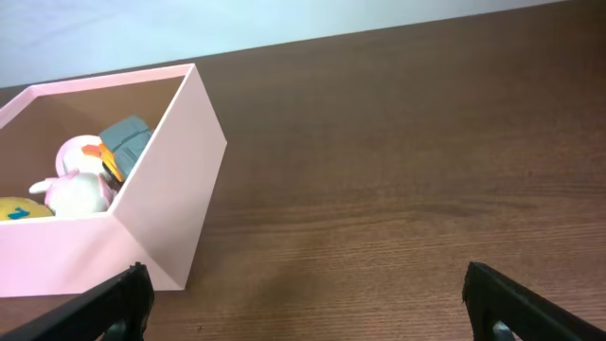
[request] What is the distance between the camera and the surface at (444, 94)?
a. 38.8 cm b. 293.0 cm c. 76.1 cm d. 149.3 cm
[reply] a. 38.8 cm
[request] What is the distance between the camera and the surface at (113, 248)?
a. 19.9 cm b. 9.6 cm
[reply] a. 19.9 cm
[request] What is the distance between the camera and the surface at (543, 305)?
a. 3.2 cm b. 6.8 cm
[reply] b. 6.8 cm
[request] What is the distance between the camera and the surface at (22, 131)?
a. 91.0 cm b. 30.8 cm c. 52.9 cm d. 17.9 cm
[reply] b. 30.8 cm
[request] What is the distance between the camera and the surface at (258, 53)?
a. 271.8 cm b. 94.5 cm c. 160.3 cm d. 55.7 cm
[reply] d. 55.7 cm
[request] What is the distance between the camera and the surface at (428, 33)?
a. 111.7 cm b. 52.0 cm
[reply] b. 52.0 cm
